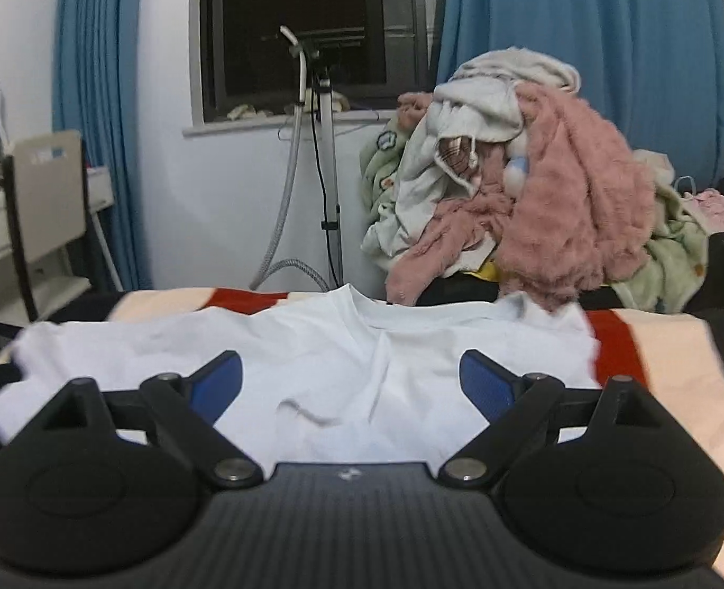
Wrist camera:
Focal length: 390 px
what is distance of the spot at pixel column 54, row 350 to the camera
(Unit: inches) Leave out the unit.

11.9

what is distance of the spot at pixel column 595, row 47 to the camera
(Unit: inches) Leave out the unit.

41.2

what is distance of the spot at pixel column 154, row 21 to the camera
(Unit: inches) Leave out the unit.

46.1

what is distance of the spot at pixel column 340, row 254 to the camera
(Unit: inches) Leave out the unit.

48.3

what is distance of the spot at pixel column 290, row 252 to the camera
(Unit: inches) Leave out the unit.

56.6

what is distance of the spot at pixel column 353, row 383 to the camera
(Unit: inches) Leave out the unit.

12.1

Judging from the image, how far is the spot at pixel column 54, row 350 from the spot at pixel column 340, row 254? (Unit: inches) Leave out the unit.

38.4

